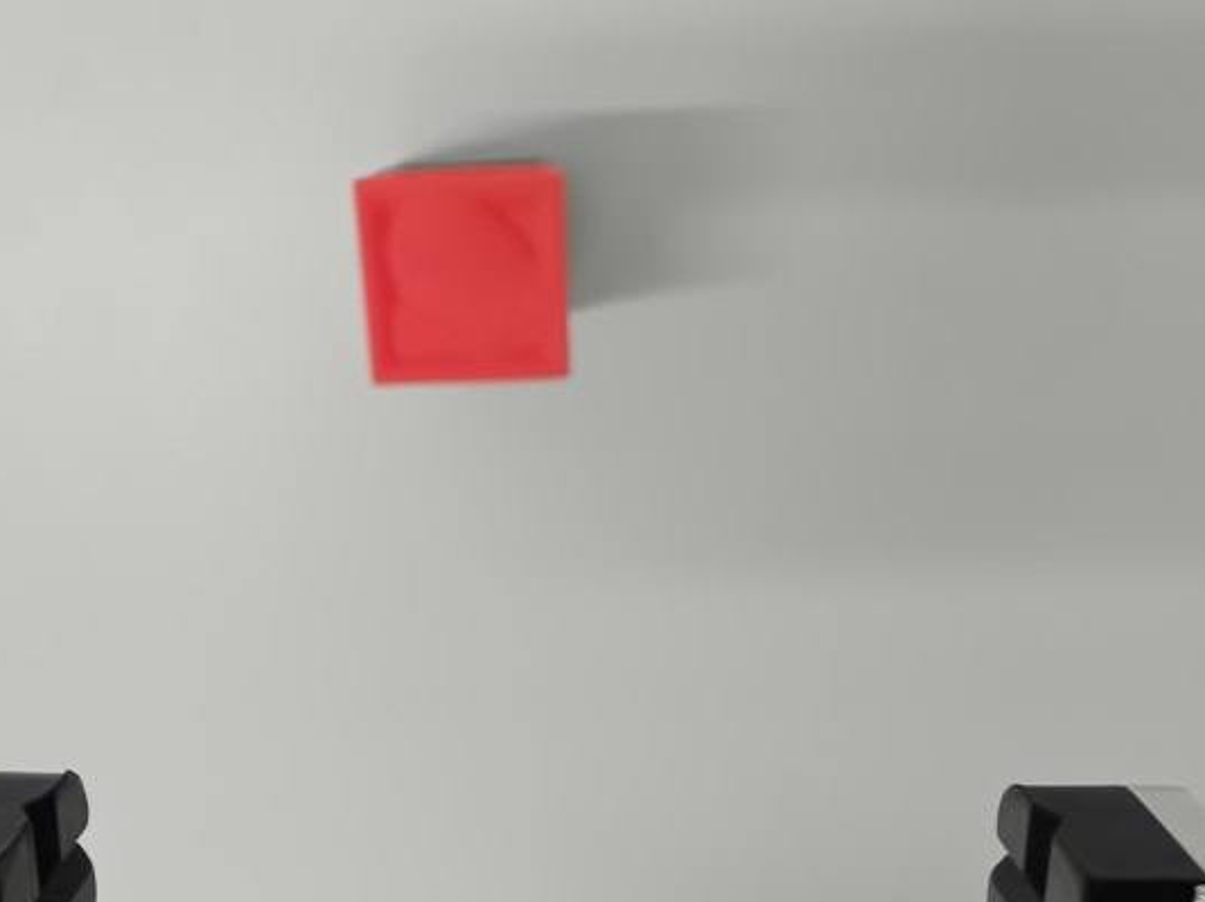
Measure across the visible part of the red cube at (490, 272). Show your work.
Actual size ~ 5.4 cm
Opposite edges: (361, 276), (564, 271)
Size in the image = sqrt((564 - 361)**2 + (276 - 271)**2) = 203 px
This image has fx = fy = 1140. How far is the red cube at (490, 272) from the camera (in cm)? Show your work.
Depth = focal length * actual size / size in the image = 1140 * 5.4 / 203 = 30.3 cm
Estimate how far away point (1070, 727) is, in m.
0.468
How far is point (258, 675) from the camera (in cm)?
45.5
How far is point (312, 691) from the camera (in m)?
0.457
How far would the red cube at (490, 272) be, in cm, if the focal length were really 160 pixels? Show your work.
Depth = focal length * actual size / size in the image = 160 * 5.4 / 203 = 4.3 cm
